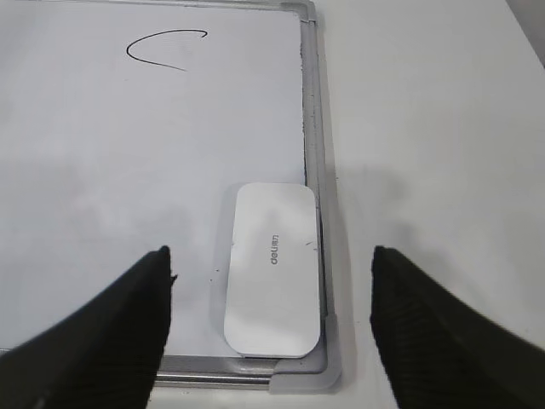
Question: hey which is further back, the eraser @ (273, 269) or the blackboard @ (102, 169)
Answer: blackboard

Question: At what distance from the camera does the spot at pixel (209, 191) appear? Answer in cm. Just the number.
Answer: 36.4

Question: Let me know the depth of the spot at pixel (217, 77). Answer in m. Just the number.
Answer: 0.449

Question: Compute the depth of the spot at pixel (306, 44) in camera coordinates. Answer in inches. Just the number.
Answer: 19.2

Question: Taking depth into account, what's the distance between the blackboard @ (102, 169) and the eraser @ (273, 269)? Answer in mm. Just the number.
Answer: 188

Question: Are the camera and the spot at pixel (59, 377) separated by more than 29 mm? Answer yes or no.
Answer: yes

